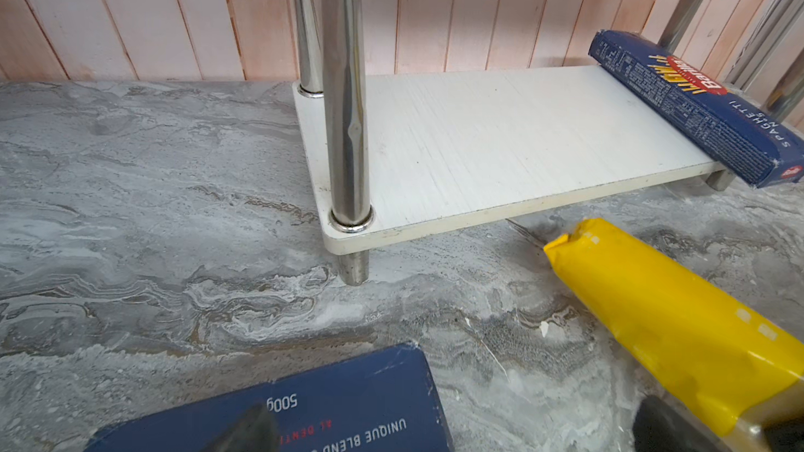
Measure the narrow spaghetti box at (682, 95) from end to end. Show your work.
Actual span: about 27.3 cm
Edge pixels: (596, 34), (799, 178)
Span in the image = sqrt((799 - 596)^2 + (178 - 34)^2) = 249 px
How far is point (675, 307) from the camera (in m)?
0.226
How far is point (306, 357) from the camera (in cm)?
25.1
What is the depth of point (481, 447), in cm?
23.0
